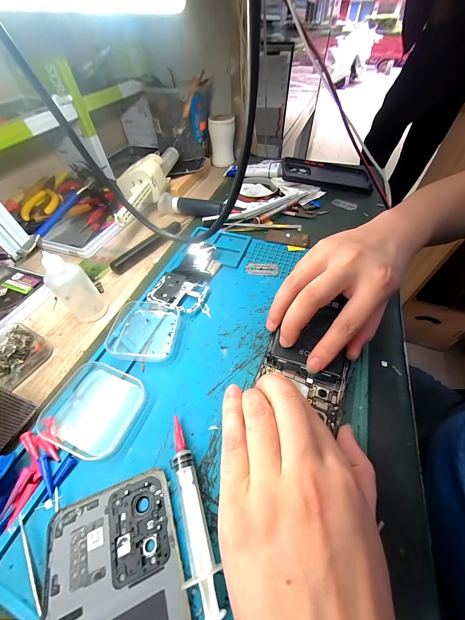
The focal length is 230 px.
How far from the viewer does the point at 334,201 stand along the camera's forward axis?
0.394m

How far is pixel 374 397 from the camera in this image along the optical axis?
0.201 m

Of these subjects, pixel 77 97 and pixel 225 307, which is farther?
pixel 77 97

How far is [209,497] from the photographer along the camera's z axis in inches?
6.21

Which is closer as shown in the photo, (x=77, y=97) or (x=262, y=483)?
(x=262, y=483)

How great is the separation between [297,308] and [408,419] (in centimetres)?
12.8

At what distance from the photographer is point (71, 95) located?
1.121 feet

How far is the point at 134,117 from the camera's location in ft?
1.688

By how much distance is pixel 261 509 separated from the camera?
11.1 cm

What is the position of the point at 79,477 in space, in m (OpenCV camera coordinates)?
(-0.110, 0.120, 0.167)

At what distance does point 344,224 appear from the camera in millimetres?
366

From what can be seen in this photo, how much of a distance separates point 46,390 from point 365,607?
258 millimetres

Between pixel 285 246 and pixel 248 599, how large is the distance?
315 millimetres

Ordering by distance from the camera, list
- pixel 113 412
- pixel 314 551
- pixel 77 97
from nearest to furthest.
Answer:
pixel 314 551 → pixel 113 412 → pixel 77 97

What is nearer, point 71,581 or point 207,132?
point 71,581

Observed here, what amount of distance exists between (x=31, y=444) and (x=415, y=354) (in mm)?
1308

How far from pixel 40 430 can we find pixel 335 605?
20.8 centimetres

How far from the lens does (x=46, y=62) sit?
1.039ft

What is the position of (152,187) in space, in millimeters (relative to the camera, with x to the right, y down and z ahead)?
(-126, -194, 364)

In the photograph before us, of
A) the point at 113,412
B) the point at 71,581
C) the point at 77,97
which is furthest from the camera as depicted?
the point at 77,97

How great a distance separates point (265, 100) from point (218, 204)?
0.776m

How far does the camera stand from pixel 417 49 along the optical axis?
3.090ft

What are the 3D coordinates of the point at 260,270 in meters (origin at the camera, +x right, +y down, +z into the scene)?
(0.035, -0.050, 0.296)
